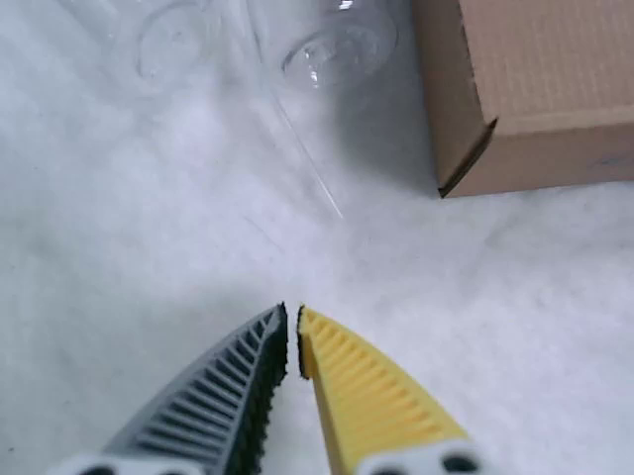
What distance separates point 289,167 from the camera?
0.517 feet

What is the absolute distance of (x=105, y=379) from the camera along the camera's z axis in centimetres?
15.3

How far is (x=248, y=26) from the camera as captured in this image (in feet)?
0.537

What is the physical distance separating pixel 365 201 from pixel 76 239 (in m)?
0.101

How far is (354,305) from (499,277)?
1.94 inches

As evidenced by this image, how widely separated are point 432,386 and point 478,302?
3.1 centimetres

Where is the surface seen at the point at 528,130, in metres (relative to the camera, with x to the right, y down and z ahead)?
(0.048, -0.022, 0.098)

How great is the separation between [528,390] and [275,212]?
100mm

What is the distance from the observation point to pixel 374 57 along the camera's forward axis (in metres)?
0.160

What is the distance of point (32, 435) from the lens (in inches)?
5.97

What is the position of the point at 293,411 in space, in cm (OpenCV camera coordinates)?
(-0.4, 5.9, 14.8)

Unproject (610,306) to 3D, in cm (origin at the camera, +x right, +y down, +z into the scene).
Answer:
(10.0, 2.4, 14.8)

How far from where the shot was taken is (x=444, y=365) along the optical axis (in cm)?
14.7

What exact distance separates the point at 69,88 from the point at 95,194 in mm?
42

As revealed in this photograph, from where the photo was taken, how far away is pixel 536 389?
14.4 centimetres

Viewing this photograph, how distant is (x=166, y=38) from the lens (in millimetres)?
165

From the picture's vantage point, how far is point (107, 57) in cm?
16.7
